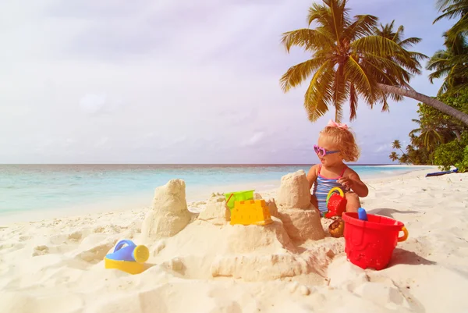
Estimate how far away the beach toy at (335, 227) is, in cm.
235.2
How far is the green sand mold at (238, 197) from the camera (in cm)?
235.2
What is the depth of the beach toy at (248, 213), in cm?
201.0
